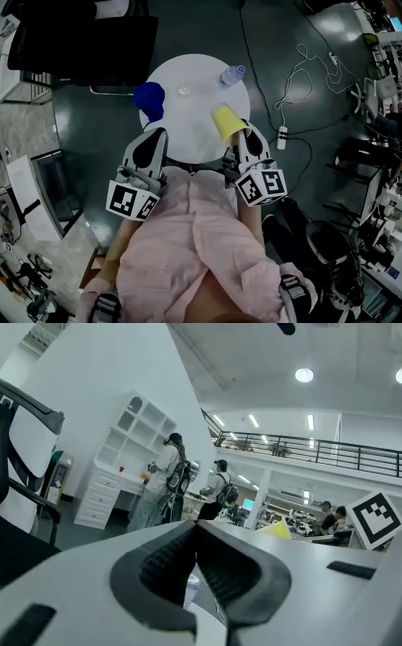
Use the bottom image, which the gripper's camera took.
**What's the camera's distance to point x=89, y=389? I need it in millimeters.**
1397

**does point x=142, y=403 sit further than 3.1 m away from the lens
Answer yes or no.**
No

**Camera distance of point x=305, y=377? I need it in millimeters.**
2969

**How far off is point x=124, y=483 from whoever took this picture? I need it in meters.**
1.719

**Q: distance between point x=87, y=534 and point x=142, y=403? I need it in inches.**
72.8

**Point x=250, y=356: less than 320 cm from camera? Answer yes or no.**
No

